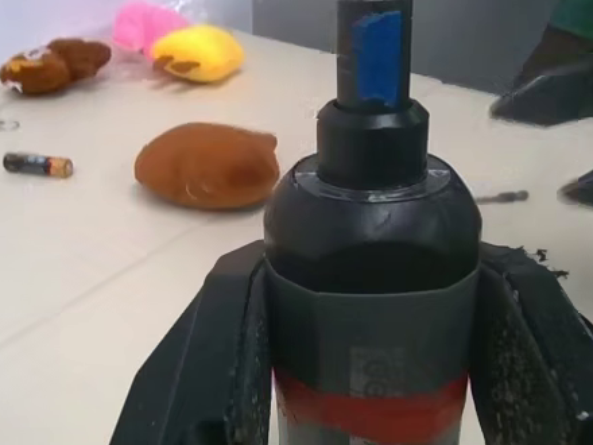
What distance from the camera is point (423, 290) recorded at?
0.241 feet

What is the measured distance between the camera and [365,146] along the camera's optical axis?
2.90 inches

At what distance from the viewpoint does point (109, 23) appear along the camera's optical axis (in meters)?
0.69

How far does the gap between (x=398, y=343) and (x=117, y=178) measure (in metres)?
0.37

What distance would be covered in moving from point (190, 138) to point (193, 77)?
239mm

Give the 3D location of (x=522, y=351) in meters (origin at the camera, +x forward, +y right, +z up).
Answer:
(0.068, 0.029, -0.017)

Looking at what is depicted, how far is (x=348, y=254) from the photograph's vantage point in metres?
0.07

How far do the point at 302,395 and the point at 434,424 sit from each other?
0.02 meters

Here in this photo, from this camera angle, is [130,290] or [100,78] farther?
[100,78]

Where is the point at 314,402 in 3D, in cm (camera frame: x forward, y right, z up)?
(8.4, 0.3, -2.8)

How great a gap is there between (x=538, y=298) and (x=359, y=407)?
31mm

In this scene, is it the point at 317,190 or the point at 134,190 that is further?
the point at 134,190

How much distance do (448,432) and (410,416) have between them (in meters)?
0.01

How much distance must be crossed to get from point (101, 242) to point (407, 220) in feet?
0.99

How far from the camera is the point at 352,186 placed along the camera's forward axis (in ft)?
0.25

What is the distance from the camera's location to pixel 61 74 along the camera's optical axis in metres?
0.55

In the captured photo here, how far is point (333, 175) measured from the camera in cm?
7.8

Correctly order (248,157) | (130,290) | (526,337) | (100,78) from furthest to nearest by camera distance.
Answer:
(100,78), (248,157), (130,290), (526,337)

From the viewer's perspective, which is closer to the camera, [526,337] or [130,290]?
[526,337]

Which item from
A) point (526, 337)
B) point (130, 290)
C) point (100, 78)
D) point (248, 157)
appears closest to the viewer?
point (526, 337)

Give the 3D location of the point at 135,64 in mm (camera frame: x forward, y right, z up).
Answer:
(623, -188, 185)

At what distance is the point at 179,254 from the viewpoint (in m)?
0.33

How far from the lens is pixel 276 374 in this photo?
90 millimetres
